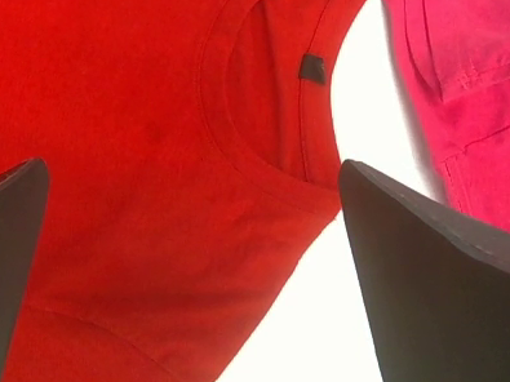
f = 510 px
Q: my fingertips and the pink cloth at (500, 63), less than 400 mm apart?
A: Yes
